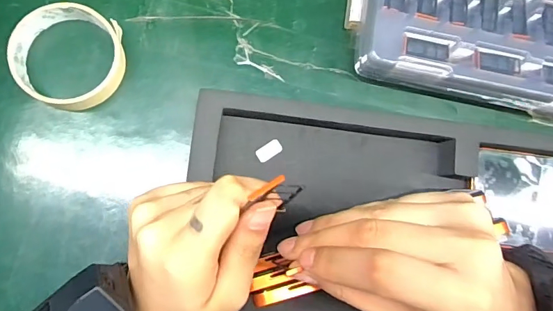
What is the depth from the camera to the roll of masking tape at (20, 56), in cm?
32.7
